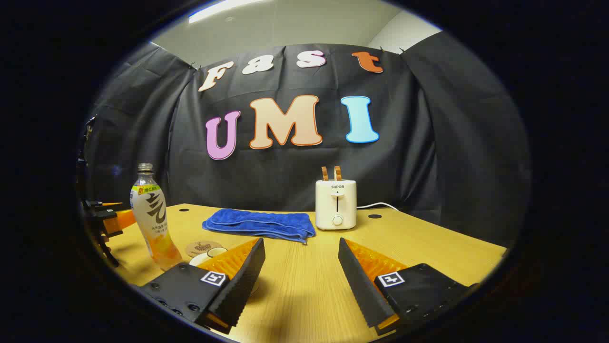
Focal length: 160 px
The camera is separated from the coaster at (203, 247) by 25 centimetres.
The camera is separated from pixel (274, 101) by 79 centimetres.
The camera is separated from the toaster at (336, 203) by 42 centimetres.
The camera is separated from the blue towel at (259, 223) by 41 centimetres.
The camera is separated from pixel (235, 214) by 46 centimetres.
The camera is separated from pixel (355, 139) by 72 centimetres.
